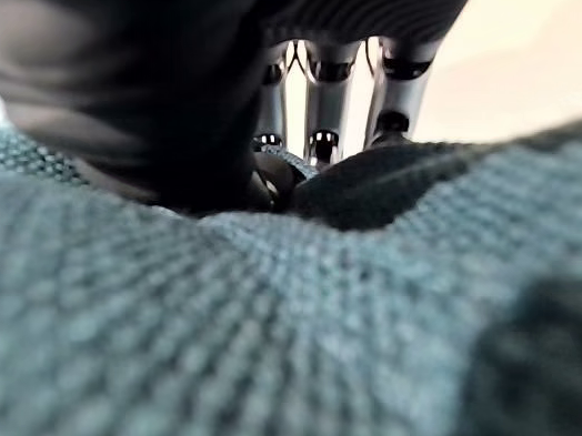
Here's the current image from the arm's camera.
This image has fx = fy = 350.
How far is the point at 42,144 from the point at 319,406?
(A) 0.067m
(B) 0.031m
A

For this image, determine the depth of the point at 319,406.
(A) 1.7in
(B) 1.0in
A

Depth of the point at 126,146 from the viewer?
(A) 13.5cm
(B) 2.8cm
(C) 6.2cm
C

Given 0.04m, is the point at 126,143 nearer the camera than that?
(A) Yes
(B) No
B

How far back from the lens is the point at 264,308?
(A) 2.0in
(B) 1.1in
A

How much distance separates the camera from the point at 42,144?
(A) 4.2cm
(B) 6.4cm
B

